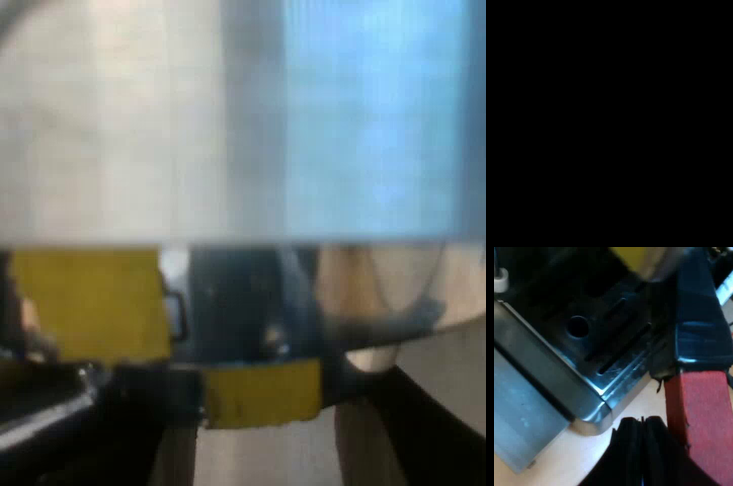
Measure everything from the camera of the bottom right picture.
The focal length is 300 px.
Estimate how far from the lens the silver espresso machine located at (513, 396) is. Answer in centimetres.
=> 23.3
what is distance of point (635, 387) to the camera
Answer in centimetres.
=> 26.2
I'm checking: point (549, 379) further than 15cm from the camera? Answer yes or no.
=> yes
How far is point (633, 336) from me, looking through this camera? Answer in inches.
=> 10.4
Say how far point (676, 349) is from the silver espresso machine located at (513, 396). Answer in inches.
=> 6.4
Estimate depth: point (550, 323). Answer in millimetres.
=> 252
